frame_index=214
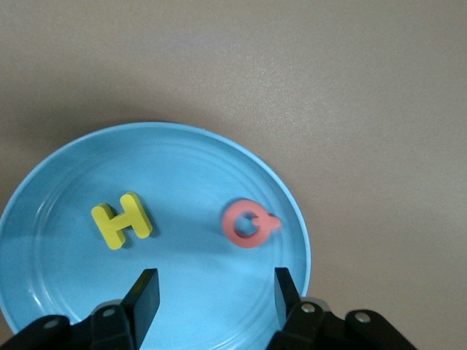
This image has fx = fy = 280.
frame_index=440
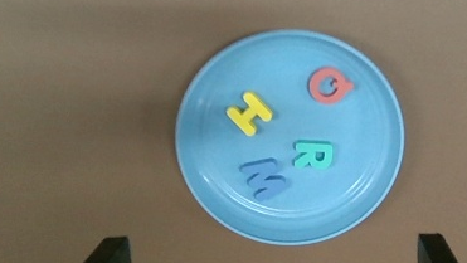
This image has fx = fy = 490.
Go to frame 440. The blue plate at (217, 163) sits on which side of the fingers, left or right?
left
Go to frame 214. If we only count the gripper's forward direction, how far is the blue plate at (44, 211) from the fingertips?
1.7 cm
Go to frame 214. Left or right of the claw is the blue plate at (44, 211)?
left
